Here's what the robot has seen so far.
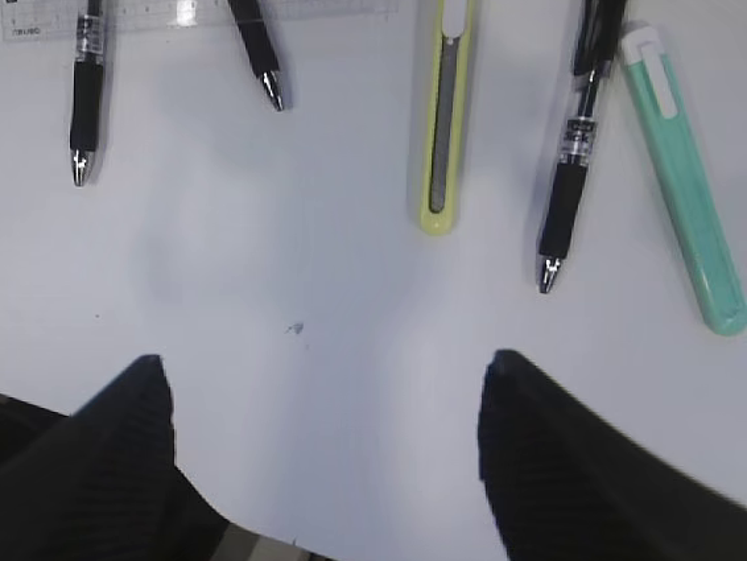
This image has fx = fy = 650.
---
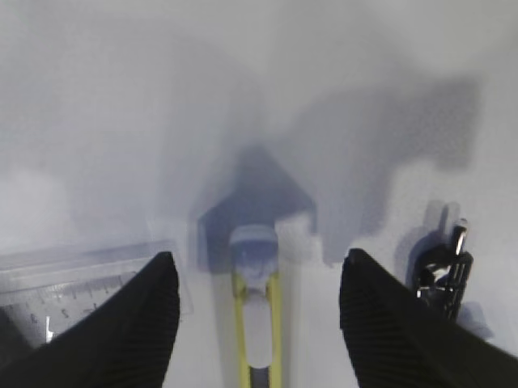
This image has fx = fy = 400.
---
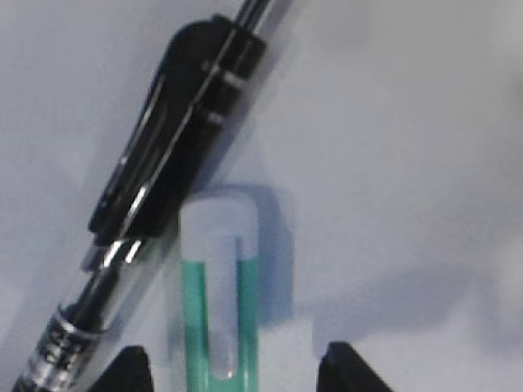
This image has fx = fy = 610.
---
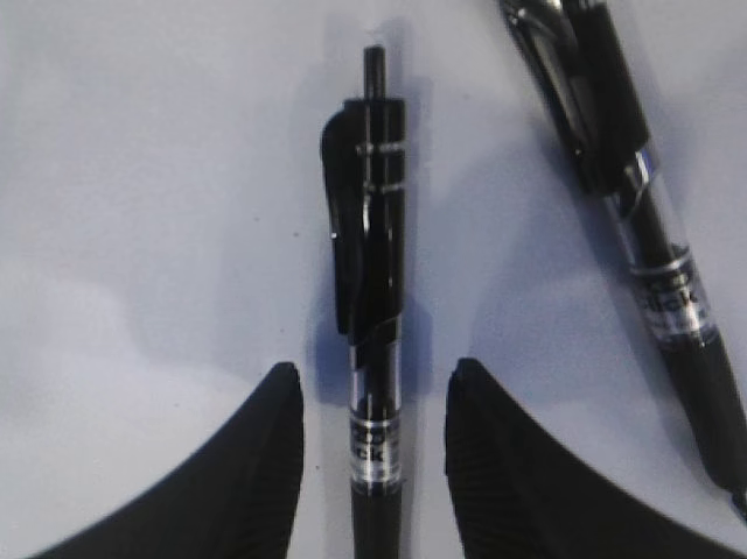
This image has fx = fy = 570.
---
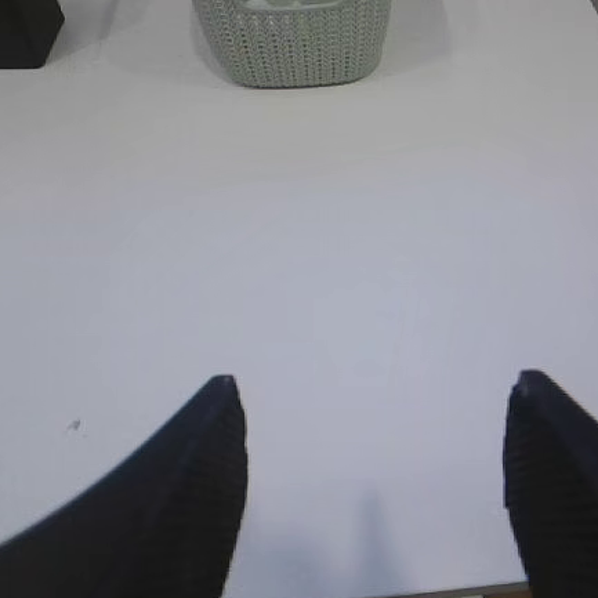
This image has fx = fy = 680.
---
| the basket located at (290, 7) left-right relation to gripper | left |
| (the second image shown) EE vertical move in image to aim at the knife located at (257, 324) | down |
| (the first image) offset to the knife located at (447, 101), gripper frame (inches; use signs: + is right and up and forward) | 2, 1, 6 |
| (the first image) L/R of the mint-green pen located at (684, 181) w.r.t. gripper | right |
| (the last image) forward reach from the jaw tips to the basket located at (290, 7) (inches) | 15 |
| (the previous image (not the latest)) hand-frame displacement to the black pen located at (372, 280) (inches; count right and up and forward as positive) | 0, 1, 0 |
